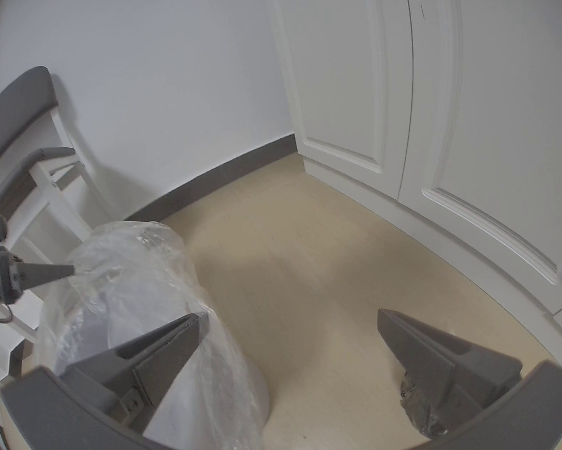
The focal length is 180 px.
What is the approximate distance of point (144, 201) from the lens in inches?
25.02

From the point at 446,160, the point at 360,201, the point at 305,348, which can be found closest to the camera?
the point at 446,160

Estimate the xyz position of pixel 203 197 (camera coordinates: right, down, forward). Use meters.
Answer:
(-0.334, -0.118, 0.756)

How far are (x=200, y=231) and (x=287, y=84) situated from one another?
1.762 ft

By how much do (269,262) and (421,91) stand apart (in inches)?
17.63

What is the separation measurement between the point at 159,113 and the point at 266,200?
0.490 meters

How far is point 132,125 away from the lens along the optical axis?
477mm

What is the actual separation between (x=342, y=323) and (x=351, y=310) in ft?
0.098

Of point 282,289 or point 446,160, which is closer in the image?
point 446,160

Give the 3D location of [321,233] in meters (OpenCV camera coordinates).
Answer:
(0.104, 0.022, 0.460)

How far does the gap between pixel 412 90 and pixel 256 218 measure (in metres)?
0.497

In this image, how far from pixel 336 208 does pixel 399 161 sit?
233 mm

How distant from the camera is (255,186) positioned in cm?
71.1

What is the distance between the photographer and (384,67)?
0.217 metres

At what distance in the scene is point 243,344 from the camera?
1.011 ft

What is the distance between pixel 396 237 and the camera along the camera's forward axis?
0.392 m

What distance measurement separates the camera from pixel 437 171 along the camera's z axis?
24.0 cm

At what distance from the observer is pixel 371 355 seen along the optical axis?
0.796 ft

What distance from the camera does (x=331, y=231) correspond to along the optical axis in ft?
1.502

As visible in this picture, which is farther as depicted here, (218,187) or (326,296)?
(218,187)

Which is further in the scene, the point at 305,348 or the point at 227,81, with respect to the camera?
the point at 227,81

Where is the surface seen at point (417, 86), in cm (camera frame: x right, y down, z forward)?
(20.5, -21.0, 19.1)

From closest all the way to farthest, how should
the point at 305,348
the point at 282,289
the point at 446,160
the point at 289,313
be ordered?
the point at 446,160, the point at 305,348, the point at 289,313, the point at 282,289
